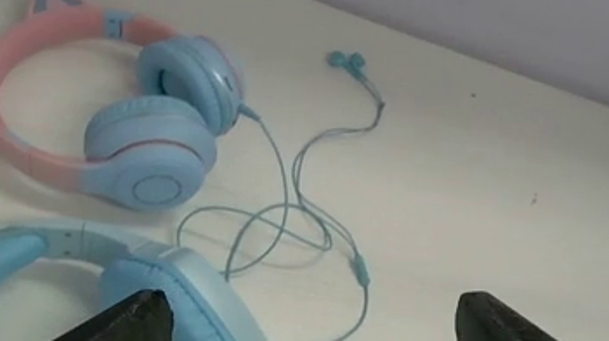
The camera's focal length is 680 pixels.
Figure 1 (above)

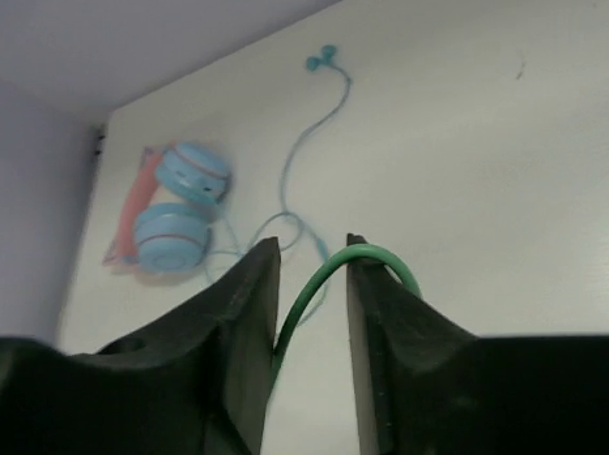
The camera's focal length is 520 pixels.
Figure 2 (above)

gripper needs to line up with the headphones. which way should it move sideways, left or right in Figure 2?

Left.

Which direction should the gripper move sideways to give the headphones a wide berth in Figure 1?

Right.

